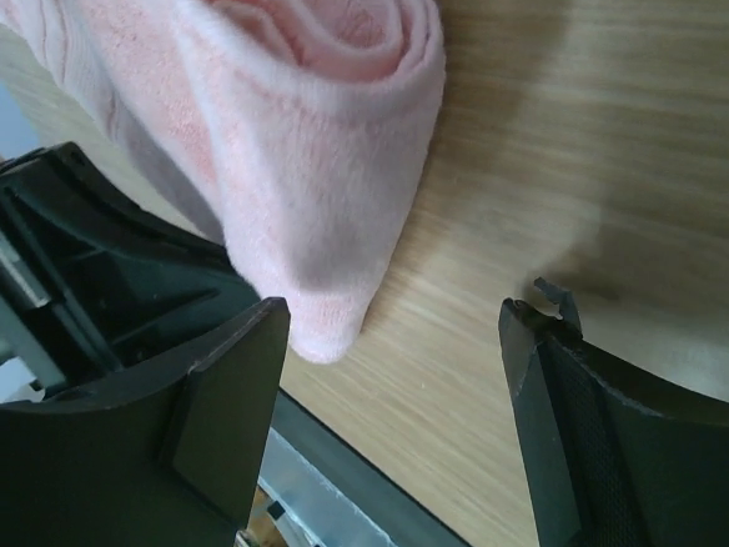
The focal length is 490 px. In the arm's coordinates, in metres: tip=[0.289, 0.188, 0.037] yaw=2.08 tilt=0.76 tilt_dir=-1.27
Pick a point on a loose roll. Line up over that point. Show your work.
Loose roll: pixel (325, 114)
Going straight down, the gripper lands at: (449, 263)
Error right in the image ~ -0.008 m
Error up in the image ~ 0.065 m
Image right, in the arm's axes = (cos(yaw), sin(yaw)) = (cos(2.08), sin(2.08)) = (-0.487, 0.873)
Image up, in the arm's axes = (-sin(yaw), cos(yaw)) = (-0.873, -0.487)
Move = error right * image right + error up * image up = -0.008 * (-0.487, 0.873) + 0.065 * (-0.873, -0.487) = (-0.053, -0.039) m
Target = tip + move = (0.289, 0.188) + (-0.053, -0.039) = (0.236, 0.149) m
Length of the move = sqrt((-0.053)**2 + (-0.039)**2) = 0.066 m
Lined up to begin with (within 0.02 m)? 0.066 >= 0.02, so no
